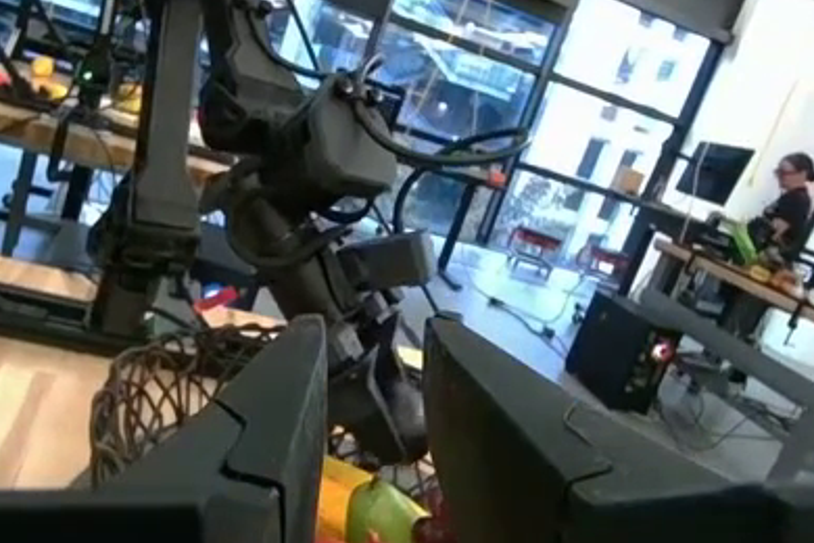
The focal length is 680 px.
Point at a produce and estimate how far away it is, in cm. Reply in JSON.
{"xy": [385, 512], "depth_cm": 37.0}
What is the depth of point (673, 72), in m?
4.844
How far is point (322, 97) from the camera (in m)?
0.406
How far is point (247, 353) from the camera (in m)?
0.683
